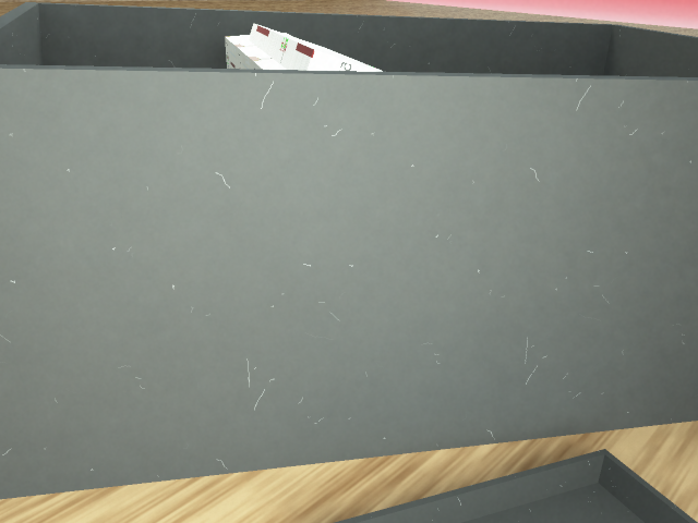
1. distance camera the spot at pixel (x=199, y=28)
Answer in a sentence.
Its depth is about 68.4 cm.
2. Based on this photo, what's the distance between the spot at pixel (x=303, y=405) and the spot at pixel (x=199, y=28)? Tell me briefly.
Straight line: 42.2 cm.
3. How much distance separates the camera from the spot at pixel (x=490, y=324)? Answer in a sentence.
It's about 42.1 cm away.
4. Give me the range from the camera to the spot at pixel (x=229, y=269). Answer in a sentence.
It's 36.4 cm away.
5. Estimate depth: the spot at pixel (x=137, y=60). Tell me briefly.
Estimated at 67.9 cm.
